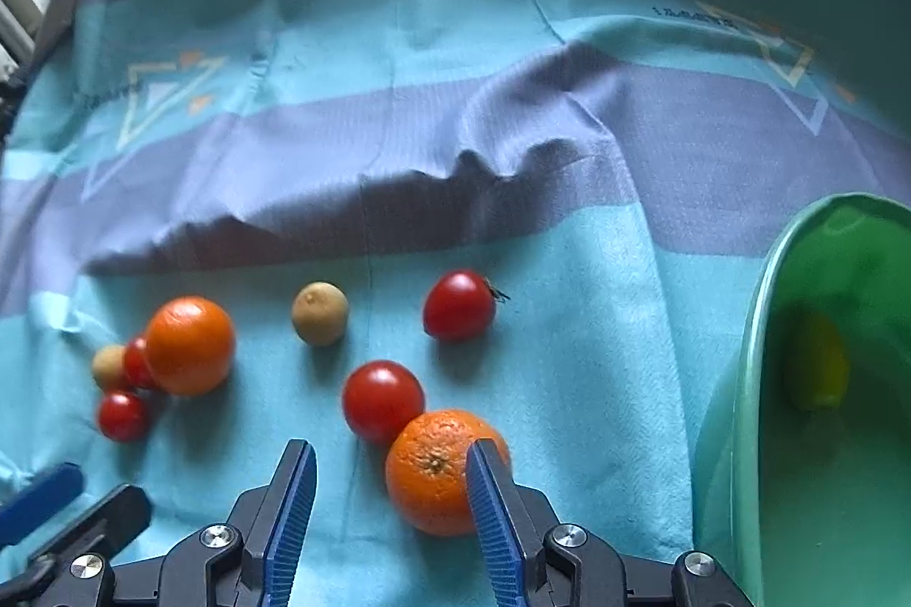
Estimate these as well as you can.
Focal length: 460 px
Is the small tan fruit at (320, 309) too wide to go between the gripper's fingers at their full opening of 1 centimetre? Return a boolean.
True
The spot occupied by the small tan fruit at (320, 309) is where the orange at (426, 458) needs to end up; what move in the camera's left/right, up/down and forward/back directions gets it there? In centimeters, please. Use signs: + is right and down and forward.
(-4.1, -4.9, 5.2)
